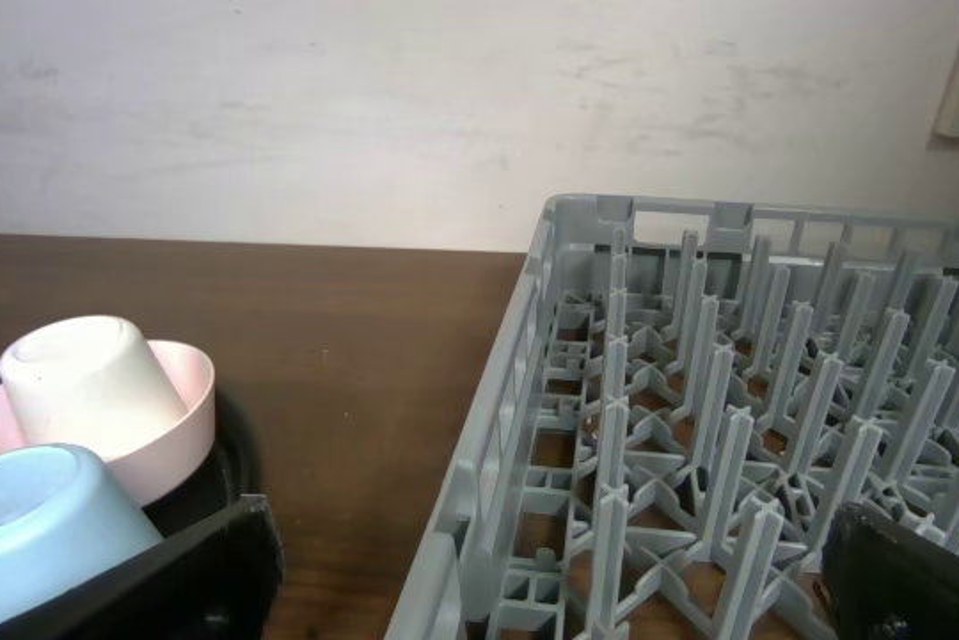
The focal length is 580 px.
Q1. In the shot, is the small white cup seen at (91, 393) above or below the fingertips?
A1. above

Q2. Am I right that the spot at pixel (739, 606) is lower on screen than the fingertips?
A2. yes

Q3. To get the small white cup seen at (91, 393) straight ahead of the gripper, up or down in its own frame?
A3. down

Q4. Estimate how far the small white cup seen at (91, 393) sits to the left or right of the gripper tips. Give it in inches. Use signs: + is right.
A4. -8.8

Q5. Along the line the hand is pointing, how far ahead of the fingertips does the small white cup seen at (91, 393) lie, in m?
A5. 0.164

